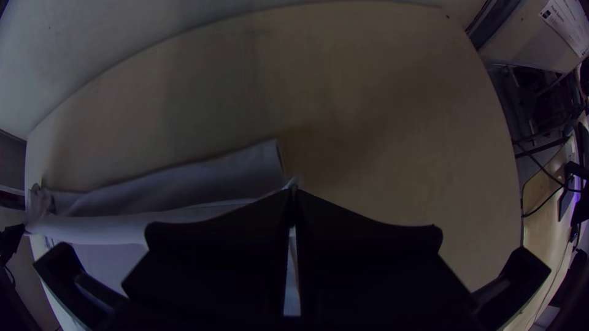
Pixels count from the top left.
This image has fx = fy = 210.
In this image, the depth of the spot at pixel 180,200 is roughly 16 centimetres.
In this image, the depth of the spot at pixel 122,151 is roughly 19 centimetres.
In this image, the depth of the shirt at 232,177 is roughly 16 centimetres.
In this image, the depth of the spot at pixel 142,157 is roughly 19 centimetres.
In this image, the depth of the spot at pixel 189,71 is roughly 21 centimetres.
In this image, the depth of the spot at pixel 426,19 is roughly 22 centimetres.
